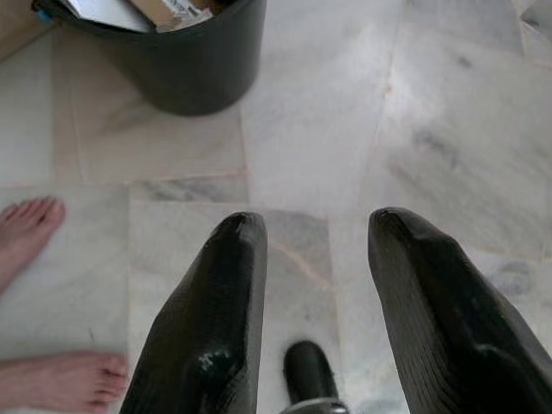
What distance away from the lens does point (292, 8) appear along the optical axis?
75.8 centimetres

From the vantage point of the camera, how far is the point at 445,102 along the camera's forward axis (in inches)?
28.54

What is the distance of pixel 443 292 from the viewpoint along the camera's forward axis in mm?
63

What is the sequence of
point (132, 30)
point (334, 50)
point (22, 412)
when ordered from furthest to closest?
point (334, 50)
point (22, 412)
point (132, 30)

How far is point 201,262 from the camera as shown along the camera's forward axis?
0.240ft

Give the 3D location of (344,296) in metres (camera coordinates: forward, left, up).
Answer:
(0.647, -0.109, -0.143)

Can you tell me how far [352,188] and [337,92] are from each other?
180 mm

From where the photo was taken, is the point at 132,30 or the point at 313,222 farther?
the point at 313,222

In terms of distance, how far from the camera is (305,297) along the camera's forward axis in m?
0.645

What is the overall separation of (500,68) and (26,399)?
0.961 meters

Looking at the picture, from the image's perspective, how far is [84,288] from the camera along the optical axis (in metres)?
0.658

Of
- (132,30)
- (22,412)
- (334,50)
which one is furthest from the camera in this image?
(334,50)

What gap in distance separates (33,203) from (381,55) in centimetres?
66.8

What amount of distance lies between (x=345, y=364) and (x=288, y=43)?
56.9cm

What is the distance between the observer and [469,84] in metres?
0.737

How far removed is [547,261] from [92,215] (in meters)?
0.772

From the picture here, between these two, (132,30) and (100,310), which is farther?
(100,310)

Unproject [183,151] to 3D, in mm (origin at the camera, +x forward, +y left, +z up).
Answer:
(701, 161, 97)

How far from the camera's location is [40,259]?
67.0 centimetres

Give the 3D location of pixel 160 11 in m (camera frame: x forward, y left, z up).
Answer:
(0.513, 0.149, 0.252)

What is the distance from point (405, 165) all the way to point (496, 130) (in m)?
0.191

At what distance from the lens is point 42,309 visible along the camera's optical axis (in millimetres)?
654
